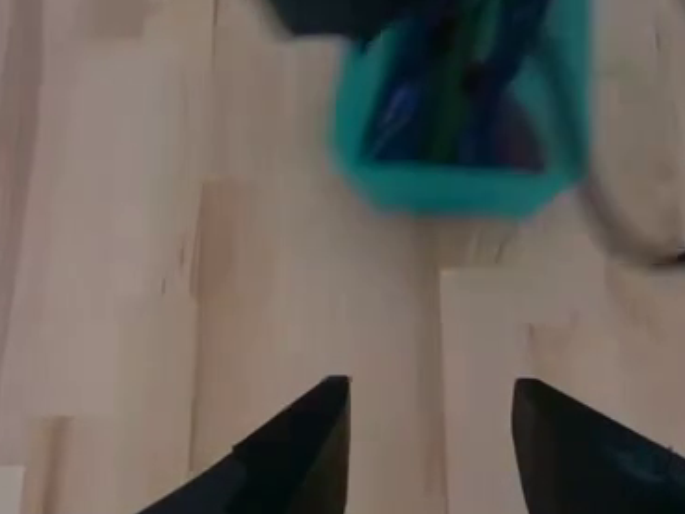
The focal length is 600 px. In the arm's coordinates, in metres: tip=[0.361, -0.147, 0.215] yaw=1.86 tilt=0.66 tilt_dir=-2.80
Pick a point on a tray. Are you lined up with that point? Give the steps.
Tray: at (465, 188)
Spot straight below the gripper: (425, 467)
Offset right in the image ≈ 0.027 m
Offset up in the image ≈ 0.158 m
Image right, in the arm's axes = (cos(yaw), sin(yaw)) = (cos(1.86), sin(1.86)) = (-0.285, 0.958)
Image up, in the arm's axes = (-sin(yaw), cos(yaw)) = (-0.958, -0.285)
Move = offset right × image right + offset up × image up = 0.027 × (-0.285, 0.958) + 0.158 × (-0.958, -0.285) = (-0.159, -0.019) m
Target = tip + move = (0.361, -0.147) + (-0.159, -0.019) = (0.202, -0.166) m
Distance to move = √((-0.159)² + (-0.019)²) = 0.160 m
Lined up (within 0.02 m)? 0.160 ≥ 0.02, so no
